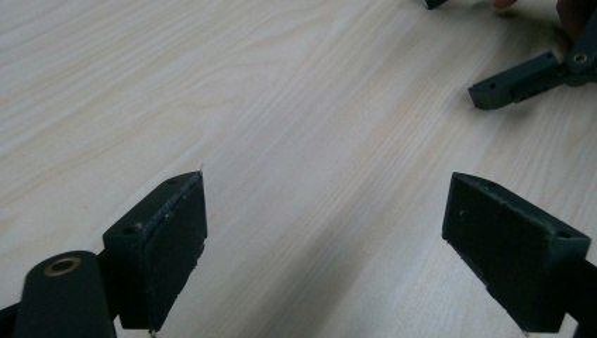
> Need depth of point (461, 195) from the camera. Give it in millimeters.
89
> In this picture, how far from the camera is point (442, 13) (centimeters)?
22.6
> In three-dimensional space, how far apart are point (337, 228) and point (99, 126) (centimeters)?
13.3
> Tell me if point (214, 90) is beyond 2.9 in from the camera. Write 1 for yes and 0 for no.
1
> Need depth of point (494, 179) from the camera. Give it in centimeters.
16.6
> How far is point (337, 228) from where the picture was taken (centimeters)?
14.5
